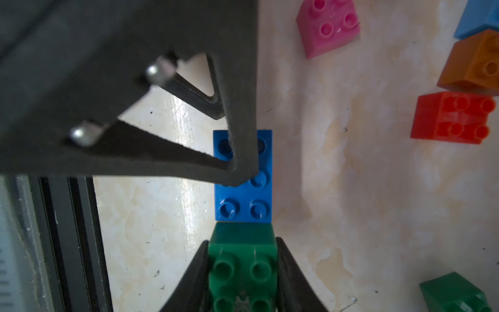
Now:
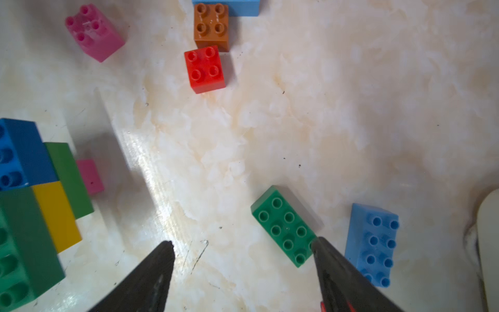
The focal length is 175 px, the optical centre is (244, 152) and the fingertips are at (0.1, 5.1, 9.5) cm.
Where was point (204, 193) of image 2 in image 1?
[372, 251]
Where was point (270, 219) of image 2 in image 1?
out of view
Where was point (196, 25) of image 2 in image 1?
[474, 59]
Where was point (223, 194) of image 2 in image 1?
[394, 260]
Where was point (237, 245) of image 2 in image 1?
out of view
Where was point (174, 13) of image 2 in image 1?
[425, 24]
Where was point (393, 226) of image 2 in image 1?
out of view
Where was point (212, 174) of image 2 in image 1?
[390, 235]
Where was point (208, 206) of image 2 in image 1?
[371, 266]
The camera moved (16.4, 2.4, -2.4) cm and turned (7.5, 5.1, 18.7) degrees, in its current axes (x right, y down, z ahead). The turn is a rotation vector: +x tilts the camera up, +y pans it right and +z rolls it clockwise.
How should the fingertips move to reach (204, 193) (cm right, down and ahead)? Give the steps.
In image 1: (372, 251)
Lens distortion: small
With the camera's turn undone = (372, 251) rotated by (-7.5, -5.1, -18.7) degrees = (385, 230)
Disparity in x = 385 - 204 = 181 px
Pixels from centre = 385 - 244 = 141 px
Depth = (focal length × move right - pixels from centre × move ahead) / disparity = (175 × 16.4 - 141 × (-2.4)) / 181 = (2870 - (-338.4)) / 181 = 3208.4 / 181 = 17.7 cm
Right of the camera ≈ -4.1 cm
Down from the camera ≈ 3.9 cm
From the fingertips = (right, down, depth) - fingertips = (-4.1, 3.9, 17.7) - (0.1, 5.1, 9.5) = (-4.2, -1.2, 8.2) cm
Is that point where the fingertips would close? no
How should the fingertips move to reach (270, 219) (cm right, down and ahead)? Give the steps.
In image 1: out of view, so can't triangulate
Estimated depth ≈ 16.2 cm
Right of the camera ≈ 2.4 cm
Down from the camera ≈ 5.8 cm
From the fingertips = (right, down, depth) - fingertips = (2.4, 5.8, 16.2) - (0.1, 5.1, 9.5) = (2.3, 0.7, 6.7) cm
Is that point where the fingertips would close? no
